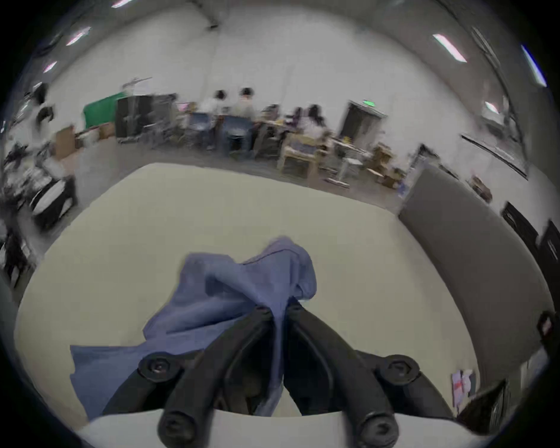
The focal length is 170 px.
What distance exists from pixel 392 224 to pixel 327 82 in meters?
5.434

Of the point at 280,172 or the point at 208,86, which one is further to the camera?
the point at 208,86

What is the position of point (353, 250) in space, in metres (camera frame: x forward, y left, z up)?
(0.703, -0.327, -0.115)

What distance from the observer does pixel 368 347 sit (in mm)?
359

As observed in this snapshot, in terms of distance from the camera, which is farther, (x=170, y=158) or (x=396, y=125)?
(x=396, y=125)

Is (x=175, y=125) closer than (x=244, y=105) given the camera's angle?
No

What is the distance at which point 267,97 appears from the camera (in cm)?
435.3

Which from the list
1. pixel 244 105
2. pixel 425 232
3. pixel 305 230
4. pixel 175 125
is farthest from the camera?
pixel 175 125

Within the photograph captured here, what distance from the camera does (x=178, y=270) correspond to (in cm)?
43.2

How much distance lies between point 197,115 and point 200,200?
102.61 inches

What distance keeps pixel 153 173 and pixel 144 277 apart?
81.3 centimetres

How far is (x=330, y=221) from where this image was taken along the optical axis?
0.851 metres

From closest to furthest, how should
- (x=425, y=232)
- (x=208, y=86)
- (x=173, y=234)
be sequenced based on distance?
(x=173, y=234) → (x=425, y=232) → (x=208, y=86)

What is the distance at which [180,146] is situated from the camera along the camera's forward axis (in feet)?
10.211

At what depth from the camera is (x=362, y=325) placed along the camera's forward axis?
41.6cm

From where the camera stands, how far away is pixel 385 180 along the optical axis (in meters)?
4.460

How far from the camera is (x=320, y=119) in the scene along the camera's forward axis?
2.258 meters

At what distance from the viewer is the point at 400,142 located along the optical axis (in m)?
5.053

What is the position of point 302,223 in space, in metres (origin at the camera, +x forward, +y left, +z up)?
(0.771, -0.104, 0.001)

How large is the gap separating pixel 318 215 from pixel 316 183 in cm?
208.8

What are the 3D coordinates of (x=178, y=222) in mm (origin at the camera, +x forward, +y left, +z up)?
(590, 397, 9)

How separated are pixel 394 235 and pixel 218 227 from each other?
39.48 inches

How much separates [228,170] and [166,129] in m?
1.845
